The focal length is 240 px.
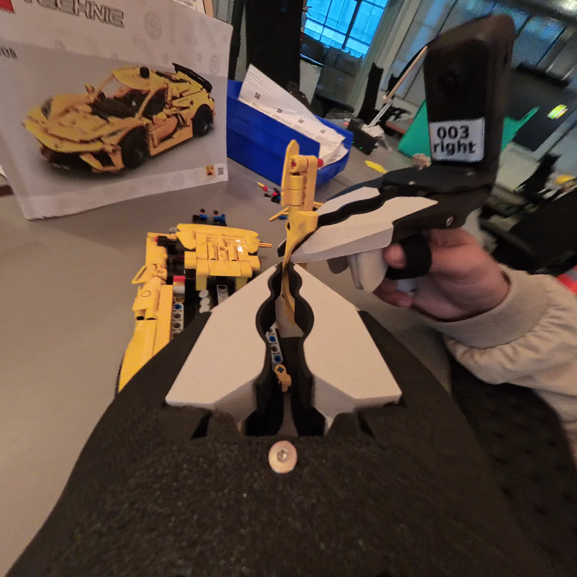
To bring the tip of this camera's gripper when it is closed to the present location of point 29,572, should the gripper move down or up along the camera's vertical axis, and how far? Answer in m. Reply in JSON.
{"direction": "down", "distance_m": 0.060}

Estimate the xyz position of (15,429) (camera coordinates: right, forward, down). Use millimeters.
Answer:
(-158, 141, 82)

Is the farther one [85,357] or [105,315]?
[105,315]

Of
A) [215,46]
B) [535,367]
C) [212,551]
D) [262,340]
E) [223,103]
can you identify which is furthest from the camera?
[223,103]

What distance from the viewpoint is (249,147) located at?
18.10 inches

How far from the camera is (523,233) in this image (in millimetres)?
1039

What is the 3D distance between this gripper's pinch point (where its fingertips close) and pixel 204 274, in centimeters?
6.4

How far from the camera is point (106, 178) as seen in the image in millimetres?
274

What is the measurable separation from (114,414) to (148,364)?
0.62 inches

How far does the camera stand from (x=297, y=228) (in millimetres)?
137

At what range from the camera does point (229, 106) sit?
0.43m

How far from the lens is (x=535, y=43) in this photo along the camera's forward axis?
403.9cm

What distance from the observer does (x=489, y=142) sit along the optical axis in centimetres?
16.7

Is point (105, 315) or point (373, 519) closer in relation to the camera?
point (373, 519)

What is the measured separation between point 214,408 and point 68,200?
31.1 cm

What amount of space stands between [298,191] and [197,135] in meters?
0.30

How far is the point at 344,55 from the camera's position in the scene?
4.99 metres

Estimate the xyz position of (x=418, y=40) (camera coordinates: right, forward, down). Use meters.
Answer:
(2.684, 4.999, -5.129)

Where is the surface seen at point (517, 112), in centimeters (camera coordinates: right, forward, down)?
(402.6, 426.5, -309.4)

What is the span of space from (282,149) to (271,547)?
48.7 centimetres

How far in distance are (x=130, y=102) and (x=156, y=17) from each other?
79 mm

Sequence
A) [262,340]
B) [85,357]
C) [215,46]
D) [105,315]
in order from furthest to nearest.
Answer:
[215,46] > [105,315] > [85,357] > [262,340]

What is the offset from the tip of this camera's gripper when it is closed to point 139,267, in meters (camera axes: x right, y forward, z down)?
(-0.150, 0.092, -0.007)

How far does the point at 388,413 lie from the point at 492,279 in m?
0.20

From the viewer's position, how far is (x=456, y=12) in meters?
4.54

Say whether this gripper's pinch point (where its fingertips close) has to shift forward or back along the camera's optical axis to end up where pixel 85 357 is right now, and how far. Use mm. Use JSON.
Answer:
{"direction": "forward", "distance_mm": 24}

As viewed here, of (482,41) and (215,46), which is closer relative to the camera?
(482,41)
